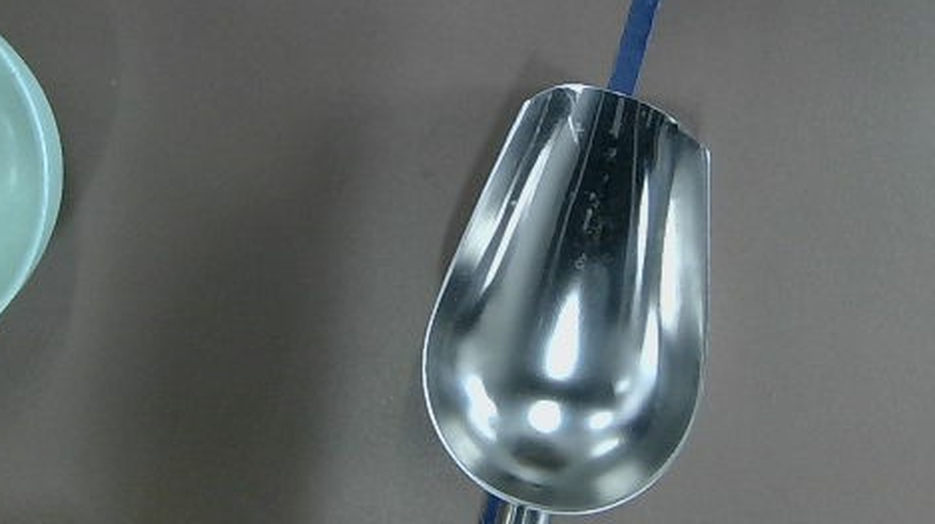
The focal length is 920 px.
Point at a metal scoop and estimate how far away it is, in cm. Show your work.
Position in the image: (575, 299)
Edges: (426, 346), (701, 361)
Size in the image = √((701 − 426)² + (361 − 346)²) = 275 px
Actual size ≈ 9.9 cm
Depth = focal length × actual size ÷ size in the image = 920 × 9.9 ÷ 275 = 33.1 cm
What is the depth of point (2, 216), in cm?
34.7
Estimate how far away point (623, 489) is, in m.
0.330
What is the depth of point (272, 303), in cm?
35.6
